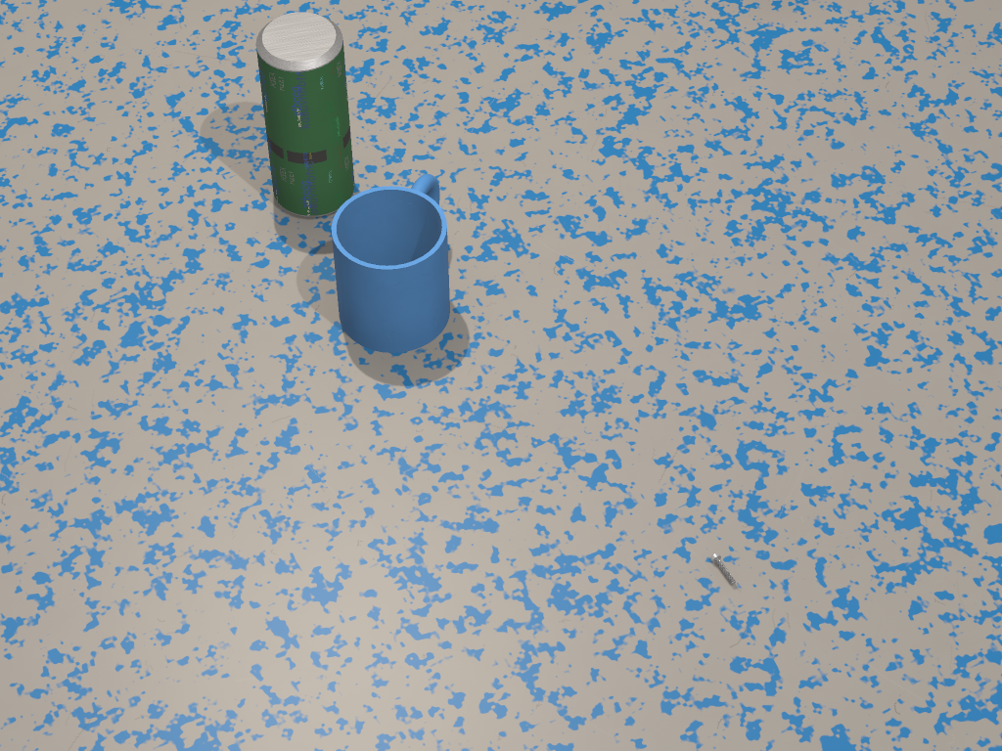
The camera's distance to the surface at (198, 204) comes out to 150 cm.
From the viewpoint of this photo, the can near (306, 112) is 142 cm away.
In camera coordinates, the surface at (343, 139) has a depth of 146 cm.
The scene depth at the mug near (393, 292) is 138 cm.
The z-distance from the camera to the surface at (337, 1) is 163 cm.
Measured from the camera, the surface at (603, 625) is 129 cm away.
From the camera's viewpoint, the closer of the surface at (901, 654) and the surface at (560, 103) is the surface at (901, 654).
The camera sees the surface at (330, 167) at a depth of 146 cm.
